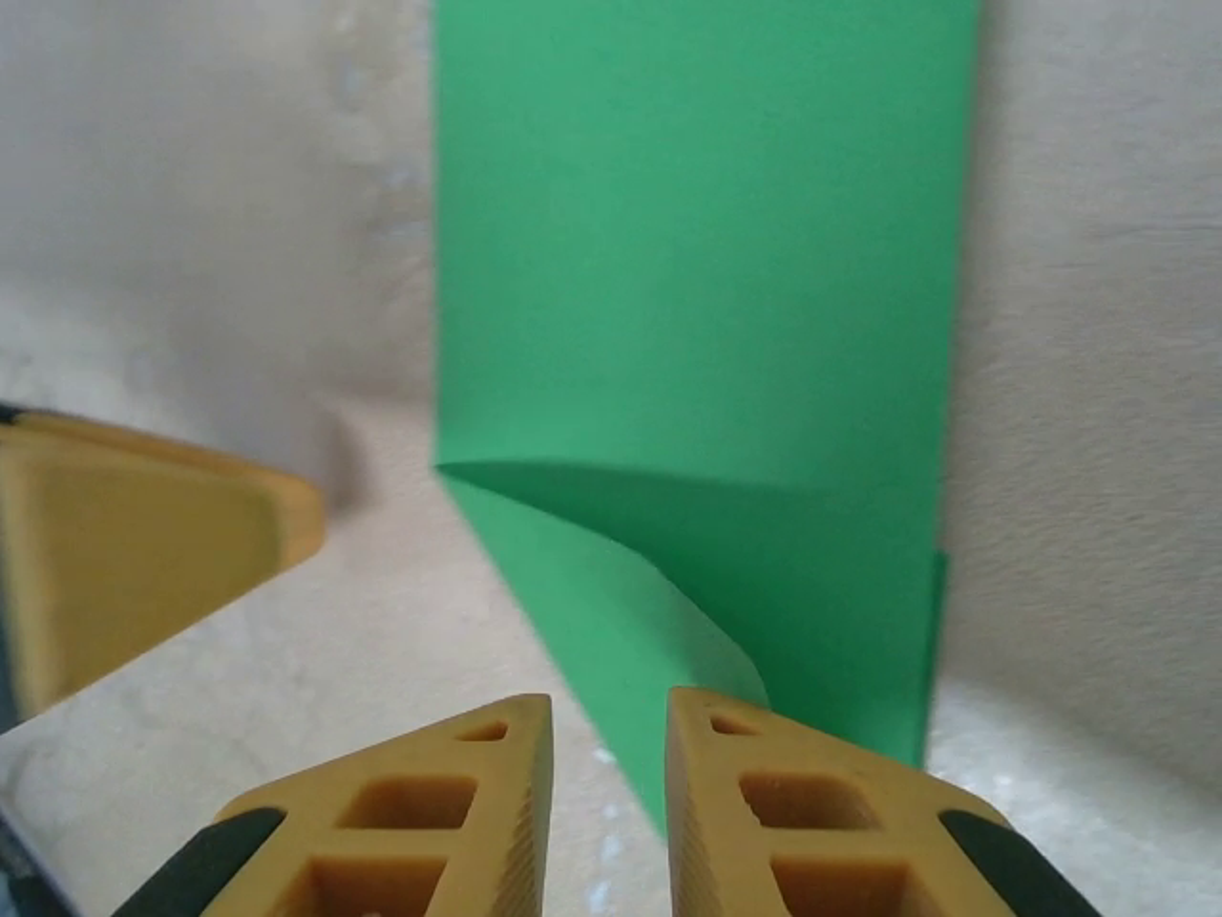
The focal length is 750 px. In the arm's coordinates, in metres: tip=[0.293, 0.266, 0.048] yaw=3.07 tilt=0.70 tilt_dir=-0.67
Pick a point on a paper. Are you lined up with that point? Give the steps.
Paper: pixel (707, 251)
Where the gripper would land if lowered vertically: (731, 648)
Gap right in the image ≈ -0.005 m
Gap up in the image ≈ 0.063 m
Image right, in the arm's axes = (cos(yaw), sin(yaw)) = (cos(3.07), sin(3.07)) = (-0.997, 0.072)
Image up, in the arm's axes = (-sin(yaw), cos(yaw)) = (-0.072, -0.997)
Move = gap right × image right + gap up × image up = -0.005 × (-0.997, 0.072) + 0.063 × (-0.072, -0.997) = (0.000, -0.063) m
Goal = tip + move = (0.293, 0.266) + (0.000, -0.063) = (0.293, 0.203) m
Length of the move = √(0.000² + (-0.063)²) = 0.063 m
Lined up (within 0.02 m)? 0.063 ≥ 0.02, so no
